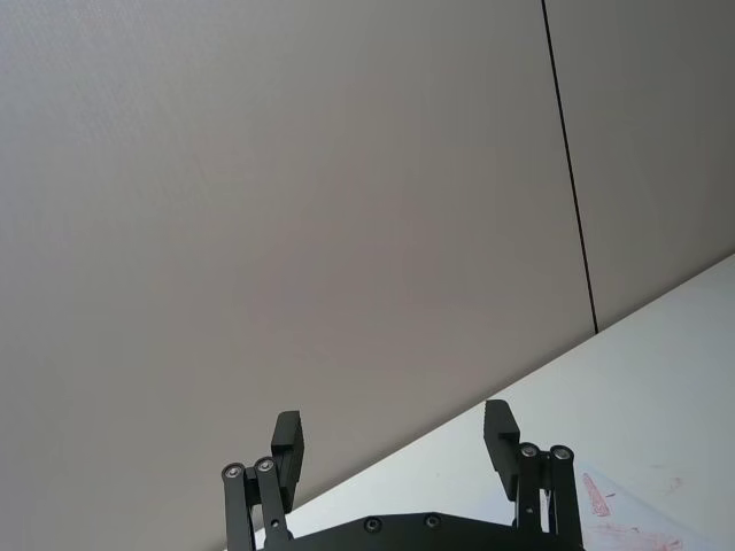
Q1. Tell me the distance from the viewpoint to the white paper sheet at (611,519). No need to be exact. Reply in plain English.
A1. 0.31m or so.

